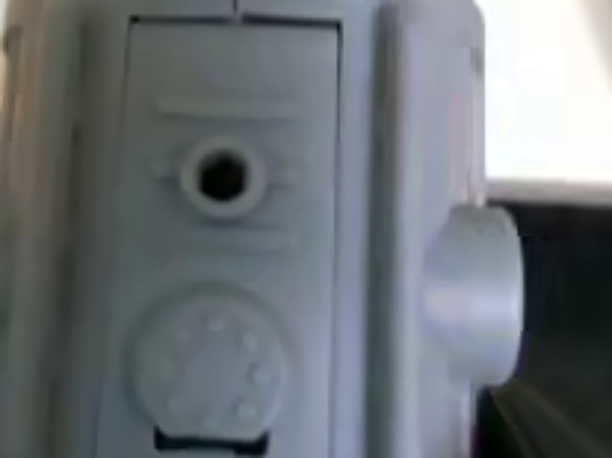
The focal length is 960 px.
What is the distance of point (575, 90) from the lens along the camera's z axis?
0.20 metres

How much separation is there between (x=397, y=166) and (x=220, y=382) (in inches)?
0.93

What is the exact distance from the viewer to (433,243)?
8.5 centimetres

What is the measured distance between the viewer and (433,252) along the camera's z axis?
8.5 centimetres

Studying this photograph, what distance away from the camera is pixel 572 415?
0.900ft

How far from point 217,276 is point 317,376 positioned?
0.038ft

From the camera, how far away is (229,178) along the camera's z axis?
0.08 m

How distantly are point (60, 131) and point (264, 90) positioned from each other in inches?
0.72

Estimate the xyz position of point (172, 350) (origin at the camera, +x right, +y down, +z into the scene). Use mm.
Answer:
(-11, 10, 78)

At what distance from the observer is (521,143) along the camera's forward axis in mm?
193

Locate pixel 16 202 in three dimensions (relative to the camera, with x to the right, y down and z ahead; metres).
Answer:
(-0.026, -0.002, 0.083)

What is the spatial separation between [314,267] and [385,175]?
1.0 cm

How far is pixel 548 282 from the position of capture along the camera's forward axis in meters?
0.29

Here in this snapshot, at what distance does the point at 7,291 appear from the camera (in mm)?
82

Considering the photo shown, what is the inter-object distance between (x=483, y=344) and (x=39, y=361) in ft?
0.12

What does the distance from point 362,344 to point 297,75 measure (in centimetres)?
2.3

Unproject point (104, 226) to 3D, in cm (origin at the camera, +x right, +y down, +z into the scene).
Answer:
(-1.7, 0.0, 8.0)

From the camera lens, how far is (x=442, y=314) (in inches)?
3.32
